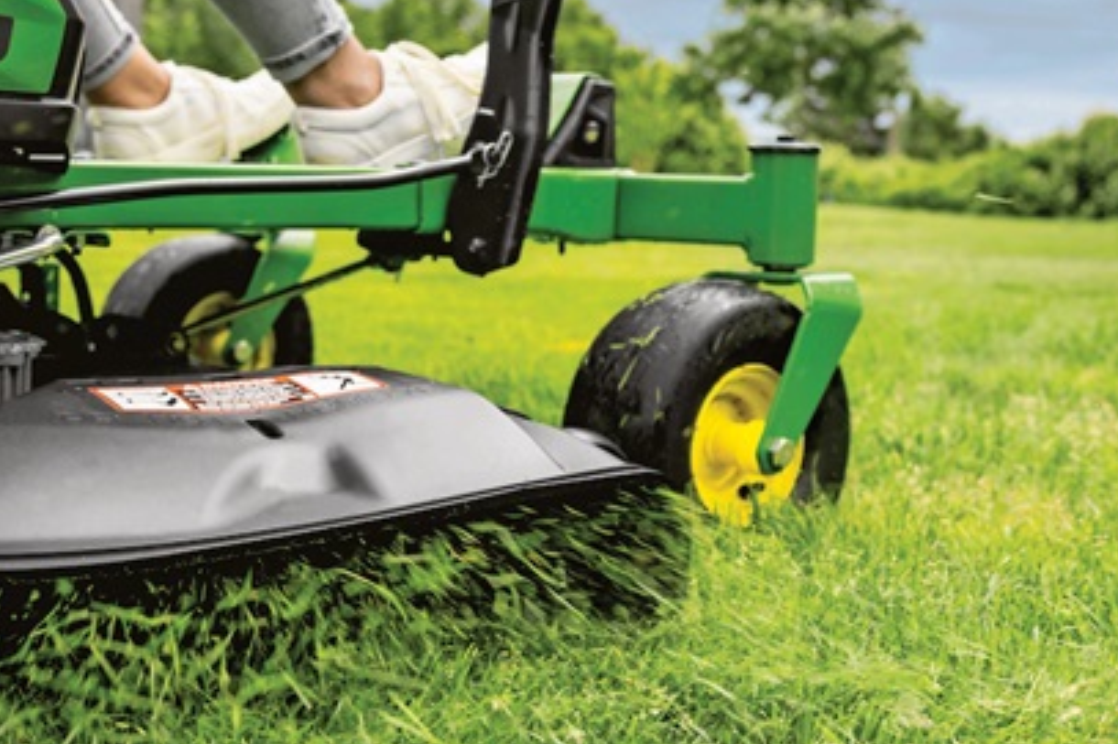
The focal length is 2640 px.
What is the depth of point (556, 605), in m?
1.94
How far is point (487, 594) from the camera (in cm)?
189.9
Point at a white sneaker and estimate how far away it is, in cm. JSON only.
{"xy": [193, 119], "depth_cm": 220.5}
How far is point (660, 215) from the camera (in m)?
2.38
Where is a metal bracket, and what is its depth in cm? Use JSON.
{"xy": [515, 86], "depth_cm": 222.3}
